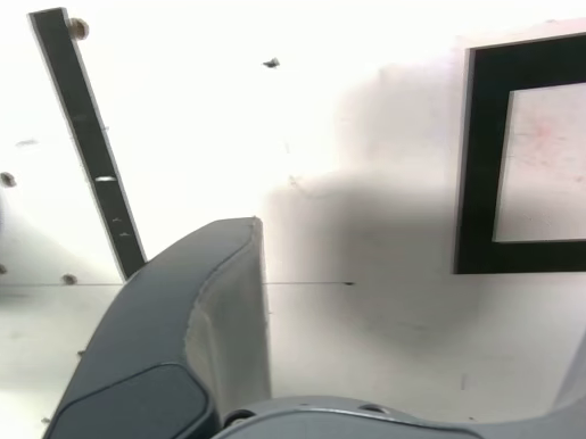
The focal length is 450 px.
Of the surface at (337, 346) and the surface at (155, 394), the surface at (337, 346) is lower.
